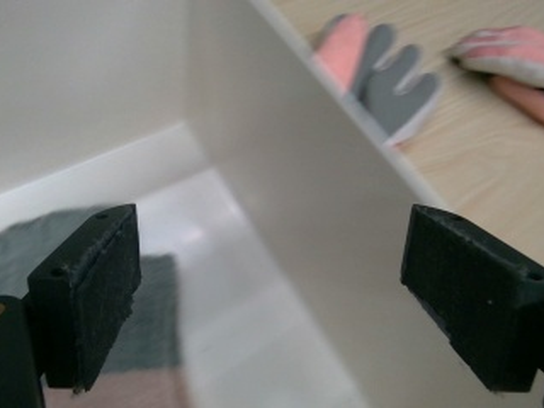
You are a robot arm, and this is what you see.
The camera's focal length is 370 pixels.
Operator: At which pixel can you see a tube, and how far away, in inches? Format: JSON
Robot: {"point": null, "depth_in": null}
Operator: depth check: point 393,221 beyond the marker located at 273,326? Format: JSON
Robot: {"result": null}
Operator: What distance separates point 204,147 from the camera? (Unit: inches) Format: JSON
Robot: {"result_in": 10.8}
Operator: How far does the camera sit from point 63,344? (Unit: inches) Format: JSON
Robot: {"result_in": 2.5}
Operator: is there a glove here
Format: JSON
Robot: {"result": true}
